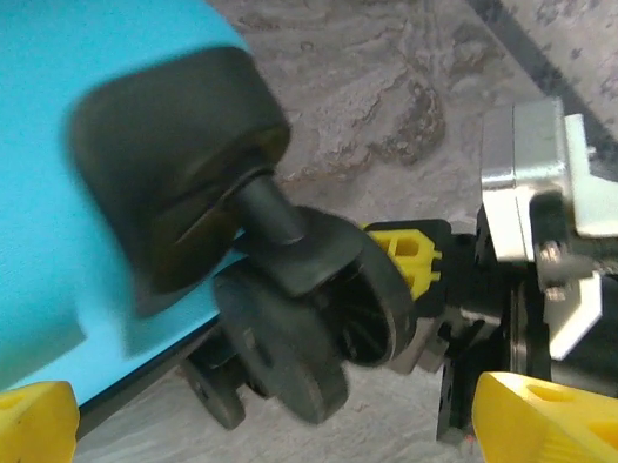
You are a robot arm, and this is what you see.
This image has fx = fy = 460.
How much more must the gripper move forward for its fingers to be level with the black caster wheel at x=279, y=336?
3.9 centimeters
